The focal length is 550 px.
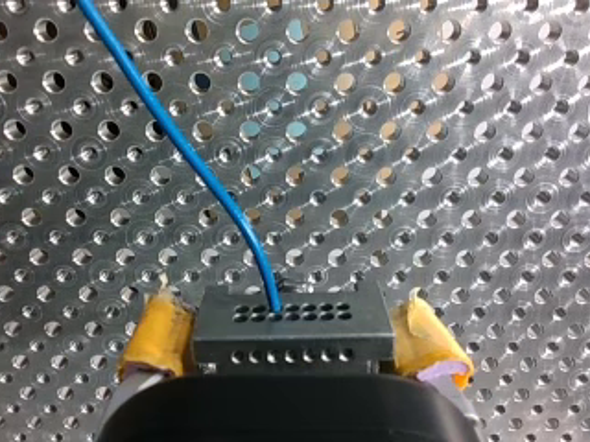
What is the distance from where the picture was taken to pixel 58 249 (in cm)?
26.0

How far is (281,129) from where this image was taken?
24.1 cm

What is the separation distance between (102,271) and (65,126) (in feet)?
0.231

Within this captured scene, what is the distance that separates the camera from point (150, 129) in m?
0.240

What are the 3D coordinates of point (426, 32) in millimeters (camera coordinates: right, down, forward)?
(53, -76, 228)

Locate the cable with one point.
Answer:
[183,146]

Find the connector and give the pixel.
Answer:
(288, 325)

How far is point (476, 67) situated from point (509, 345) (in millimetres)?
143

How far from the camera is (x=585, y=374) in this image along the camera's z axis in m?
0.293

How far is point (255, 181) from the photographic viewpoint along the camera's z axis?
0.819ft

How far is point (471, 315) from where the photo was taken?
278 millimetres

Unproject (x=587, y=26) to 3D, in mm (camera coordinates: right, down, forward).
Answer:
(117, -78, 228)

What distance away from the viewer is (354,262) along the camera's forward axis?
265mm

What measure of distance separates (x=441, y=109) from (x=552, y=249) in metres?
0.088

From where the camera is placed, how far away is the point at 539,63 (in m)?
0.233

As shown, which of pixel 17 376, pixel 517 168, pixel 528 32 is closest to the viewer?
pixel 528 32

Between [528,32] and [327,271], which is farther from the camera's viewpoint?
[327,271]

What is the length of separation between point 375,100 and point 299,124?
0.033 metres

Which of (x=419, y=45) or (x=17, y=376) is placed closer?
(x=419, y=45)
